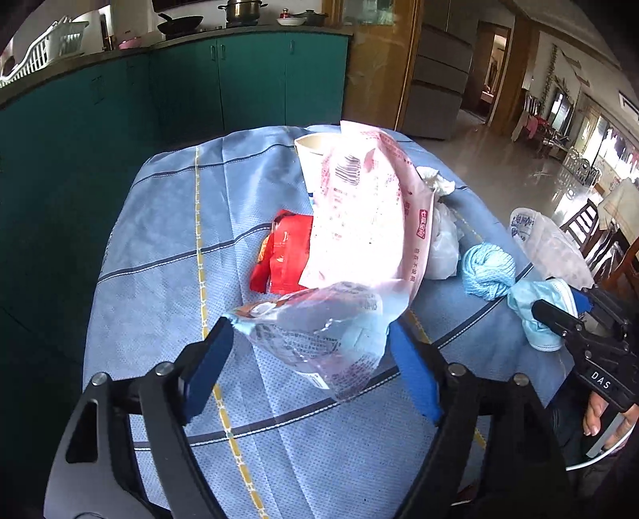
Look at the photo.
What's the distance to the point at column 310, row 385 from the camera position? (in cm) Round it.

The depth is 15 cm.

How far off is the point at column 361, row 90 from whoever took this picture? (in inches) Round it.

Estimated at 49 in.

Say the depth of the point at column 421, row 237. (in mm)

About 157 mm from the camera.

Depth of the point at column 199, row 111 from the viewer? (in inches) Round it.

Roughly 48 in.

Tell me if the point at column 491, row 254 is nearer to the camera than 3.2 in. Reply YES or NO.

NO

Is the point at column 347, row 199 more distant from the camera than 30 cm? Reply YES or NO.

NO

